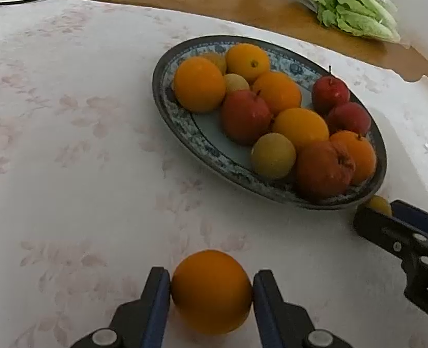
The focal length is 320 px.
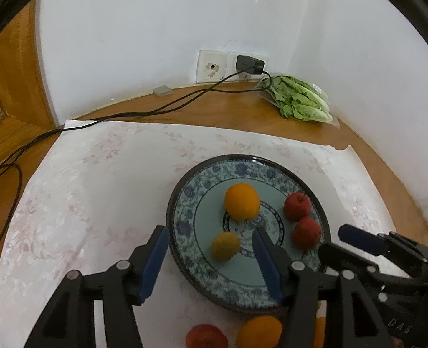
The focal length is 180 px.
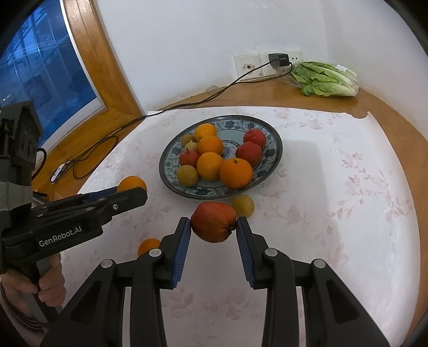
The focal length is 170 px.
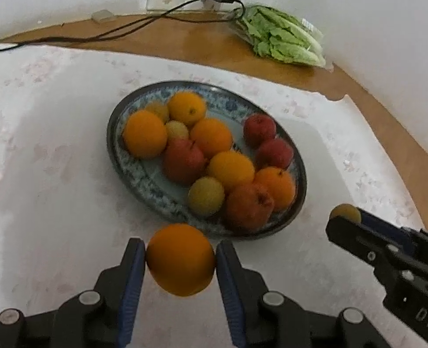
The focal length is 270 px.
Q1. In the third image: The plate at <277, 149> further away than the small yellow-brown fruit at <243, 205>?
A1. yes

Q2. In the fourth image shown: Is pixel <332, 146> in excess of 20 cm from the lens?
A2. yes

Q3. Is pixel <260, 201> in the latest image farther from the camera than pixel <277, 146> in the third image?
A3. no

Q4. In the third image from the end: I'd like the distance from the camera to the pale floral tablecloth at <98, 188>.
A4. 17.4 cm

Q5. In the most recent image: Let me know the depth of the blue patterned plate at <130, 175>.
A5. 18.2 cm

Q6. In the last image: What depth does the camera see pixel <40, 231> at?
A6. 14.4 cm

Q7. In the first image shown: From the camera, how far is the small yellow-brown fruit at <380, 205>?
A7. 17.5 cm

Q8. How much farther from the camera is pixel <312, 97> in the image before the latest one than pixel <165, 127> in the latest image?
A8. 11.6 cm

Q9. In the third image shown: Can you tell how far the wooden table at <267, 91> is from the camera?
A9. 38.1 cm

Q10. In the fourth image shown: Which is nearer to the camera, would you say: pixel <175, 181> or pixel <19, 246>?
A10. pixel <19, 246>

